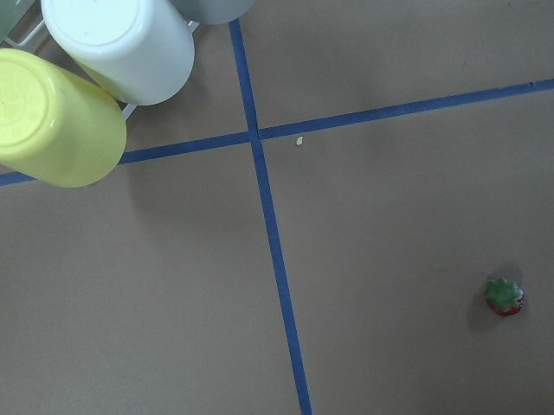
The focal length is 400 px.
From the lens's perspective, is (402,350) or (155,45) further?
(402,350)

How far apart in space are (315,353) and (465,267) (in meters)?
0.159

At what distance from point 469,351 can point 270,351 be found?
0.184m

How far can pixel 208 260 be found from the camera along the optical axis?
35.8 cm

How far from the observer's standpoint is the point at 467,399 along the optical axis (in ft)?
1.217

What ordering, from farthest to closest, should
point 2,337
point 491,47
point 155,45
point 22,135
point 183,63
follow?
point 491,47
point 2,337
point 183,63
point 155,45
point 22,135

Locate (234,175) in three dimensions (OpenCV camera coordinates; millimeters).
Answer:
(-39, -31, 360)

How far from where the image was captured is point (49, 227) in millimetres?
351

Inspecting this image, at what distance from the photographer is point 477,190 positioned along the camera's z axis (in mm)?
372

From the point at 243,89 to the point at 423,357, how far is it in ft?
0.965

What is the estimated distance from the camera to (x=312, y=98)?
0.365 metres

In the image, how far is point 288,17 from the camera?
0.364 m

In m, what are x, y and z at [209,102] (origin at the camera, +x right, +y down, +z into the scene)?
(-0.060, -0.096, 0.359)

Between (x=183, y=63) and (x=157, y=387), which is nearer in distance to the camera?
(x=183, y=63)

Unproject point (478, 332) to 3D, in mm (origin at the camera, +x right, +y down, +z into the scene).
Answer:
(186, 114, 372)

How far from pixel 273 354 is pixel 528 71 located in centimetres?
35.4

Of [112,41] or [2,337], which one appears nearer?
[112,41]

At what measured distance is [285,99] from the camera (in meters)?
0.363

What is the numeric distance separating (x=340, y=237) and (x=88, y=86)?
233mm

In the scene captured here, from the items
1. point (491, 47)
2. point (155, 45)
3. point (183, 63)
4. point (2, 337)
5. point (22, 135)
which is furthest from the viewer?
point (491, 47)

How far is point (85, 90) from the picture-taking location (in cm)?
23.2

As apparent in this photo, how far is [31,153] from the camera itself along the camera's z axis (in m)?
0.202

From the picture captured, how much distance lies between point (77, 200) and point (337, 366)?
0.899ft
